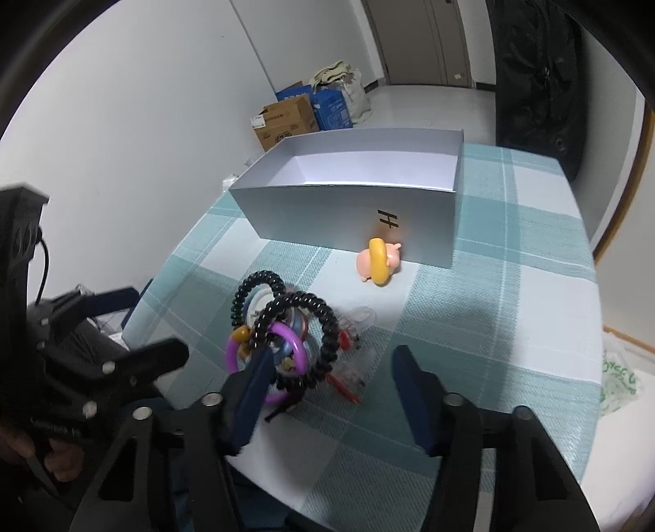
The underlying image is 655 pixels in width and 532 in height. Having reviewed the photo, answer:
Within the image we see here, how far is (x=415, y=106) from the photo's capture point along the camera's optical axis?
137.1 cm

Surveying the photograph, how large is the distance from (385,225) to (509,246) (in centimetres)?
9.9

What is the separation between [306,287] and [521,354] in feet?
0.506

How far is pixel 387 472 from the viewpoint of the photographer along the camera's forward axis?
0.101m

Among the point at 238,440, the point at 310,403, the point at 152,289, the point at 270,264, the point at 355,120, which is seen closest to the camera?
the point at 238,440

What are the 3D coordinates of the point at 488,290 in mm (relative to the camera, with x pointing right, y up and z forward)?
(100, -4, 142)

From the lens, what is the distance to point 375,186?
13.3cm

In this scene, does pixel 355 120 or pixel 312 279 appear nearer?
pixel 312 279

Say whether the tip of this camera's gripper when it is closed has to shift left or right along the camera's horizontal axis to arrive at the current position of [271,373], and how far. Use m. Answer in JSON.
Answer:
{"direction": "left", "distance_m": 0.029}

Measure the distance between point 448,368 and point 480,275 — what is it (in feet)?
0.224

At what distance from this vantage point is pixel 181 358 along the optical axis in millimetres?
112

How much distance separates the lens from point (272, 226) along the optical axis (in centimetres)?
21.4

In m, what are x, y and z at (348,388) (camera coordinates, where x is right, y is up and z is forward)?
(0.008, -0.059, 0.133)

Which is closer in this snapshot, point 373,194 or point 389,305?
point 373,194

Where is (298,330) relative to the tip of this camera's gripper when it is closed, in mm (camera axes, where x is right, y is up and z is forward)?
(-23, 9, 19)

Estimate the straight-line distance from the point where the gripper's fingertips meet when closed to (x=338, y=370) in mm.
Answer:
20

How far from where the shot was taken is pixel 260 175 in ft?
0.726

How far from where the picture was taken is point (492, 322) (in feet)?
0.425

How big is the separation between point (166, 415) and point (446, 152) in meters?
0.245

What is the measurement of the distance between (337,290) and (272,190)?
8.7 cm

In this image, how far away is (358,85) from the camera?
119.9cm

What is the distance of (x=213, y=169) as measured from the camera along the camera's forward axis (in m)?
0.980

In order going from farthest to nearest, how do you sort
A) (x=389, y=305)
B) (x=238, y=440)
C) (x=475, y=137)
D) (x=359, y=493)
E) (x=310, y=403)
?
(x=475, y=137) → (x=389, y=305) → (x=310, y=403) → (x=359, y=493) → (x=238, y=440)

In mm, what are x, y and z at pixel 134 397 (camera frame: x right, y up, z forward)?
(-88, -50, 76)

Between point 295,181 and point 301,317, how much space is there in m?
0.178

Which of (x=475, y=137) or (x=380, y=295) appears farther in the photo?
(x=475, y=137)

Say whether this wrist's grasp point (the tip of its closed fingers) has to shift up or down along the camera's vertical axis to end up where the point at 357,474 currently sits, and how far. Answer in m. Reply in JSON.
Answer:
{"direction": "down", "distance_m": 0.063}
